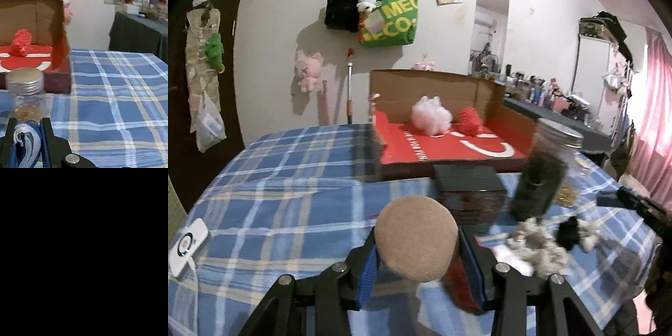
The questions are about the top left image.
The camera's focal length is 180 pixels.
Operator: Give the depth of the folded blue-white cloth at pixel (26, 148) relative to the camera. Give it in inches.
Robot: 3.8 inches
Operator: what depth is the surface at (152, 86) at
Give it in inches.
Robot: 14.0 inches
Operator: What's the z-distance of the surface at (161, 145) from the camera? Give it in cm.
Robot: 21.1 centimeters
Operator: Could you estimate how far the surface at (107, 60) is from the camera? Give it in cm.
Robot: 46.2 centimeters
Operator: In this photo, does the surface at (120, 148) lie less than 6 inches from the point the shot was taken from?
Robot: no
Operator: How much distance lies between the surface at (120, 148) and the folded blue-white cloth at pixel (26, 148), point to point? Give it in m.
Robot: 0.133 meters
